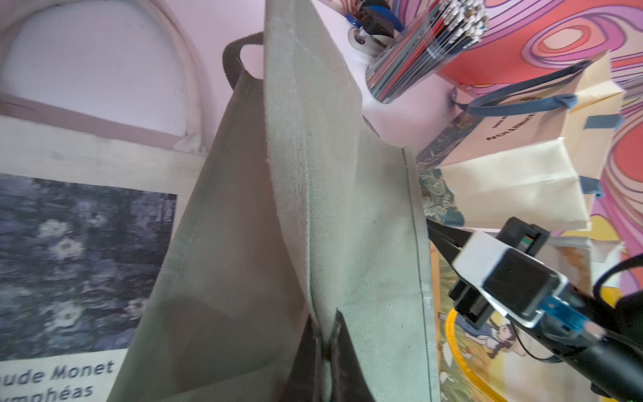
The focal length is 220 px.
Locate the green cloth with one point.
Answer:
[365, 209]

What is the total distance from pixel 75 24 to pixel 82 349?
33.8cm

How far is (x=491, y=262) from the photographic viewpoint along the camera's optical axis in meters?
0.146

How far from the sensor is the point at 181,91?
0.304 metres

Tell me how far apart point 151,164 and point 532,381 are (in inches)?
22.07

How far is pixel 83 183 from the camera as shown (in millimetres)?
239

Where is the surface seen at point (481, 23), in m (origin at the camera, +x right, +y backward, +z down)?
(0.213, -0.302, -0.219)

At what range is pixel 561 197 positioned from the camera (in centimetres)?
26.3

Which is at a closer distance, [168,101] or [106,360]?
[106,360]

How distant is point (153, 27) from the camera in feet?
0.966

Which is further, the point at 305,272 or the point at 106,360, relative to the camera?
the point at 106,360

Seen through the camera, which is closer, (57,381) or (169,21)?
(57,381)

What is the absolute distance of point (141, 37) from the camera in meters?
0.288

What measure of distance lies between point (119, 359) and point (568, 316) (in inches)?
16.73

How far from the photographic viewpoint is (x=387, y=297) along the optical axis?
191 mm

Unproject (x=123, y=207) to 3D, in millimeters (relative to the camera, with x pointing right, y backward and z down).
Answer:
(-231, -259, 11)

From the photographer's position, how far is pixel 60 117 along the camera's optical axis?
0.247 metres

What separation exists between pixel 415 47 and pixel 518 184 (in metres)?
0.236
